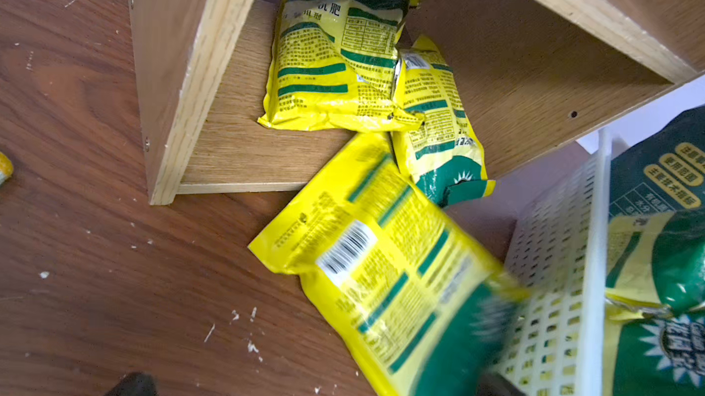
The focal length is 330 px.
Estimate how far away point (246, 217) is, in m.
0.21
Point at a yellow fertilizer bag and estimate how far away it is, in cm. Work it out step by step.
Position in the image: (440, 154)
Edges: (403, 62), (459, 201)
Apparent span = √((459 - 403)² + (201 - 62)²) = 150 px
Physical span ≈ 11.3 cm
Distance from the camera = focal length × physical span / apparent span = 330 × 11.3 / 150 = 24.9 cm
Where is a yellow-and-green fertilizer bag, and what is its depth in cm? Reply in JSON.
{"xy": [417, 297], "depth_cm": 21.2}
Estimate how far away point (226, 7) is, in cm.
8.8
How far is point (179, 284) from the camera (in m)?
0.17
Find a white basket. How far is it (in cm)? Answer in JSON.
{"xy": [549, 359], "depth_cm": 17.5}
